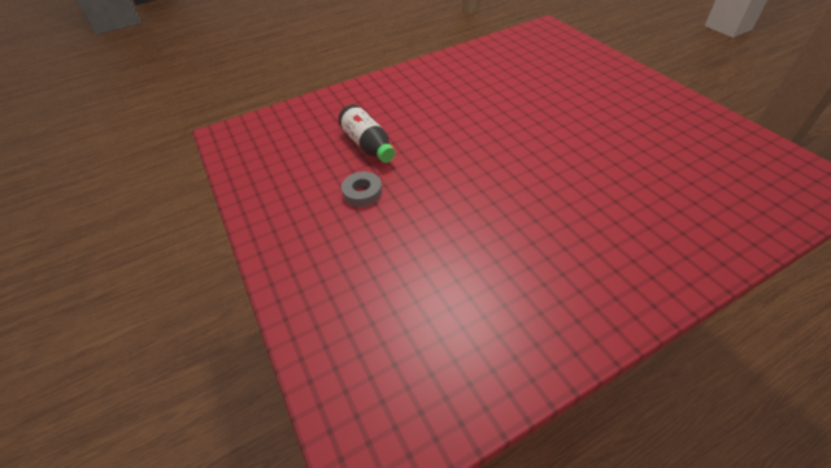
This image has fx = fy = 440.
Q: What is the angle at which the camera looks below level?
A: 49°
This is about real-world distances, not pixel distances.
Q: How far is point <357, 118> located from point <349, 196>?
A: 18 centimeters
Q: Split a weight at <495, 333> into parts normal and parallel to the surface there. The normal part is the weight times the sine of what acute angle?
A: 90°
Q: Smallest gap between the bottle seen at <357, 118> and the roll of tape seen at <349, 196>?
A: 3 centimeters
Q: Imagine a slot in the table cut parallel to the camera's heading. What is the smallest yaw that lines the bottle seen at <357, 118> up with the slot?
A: 29°
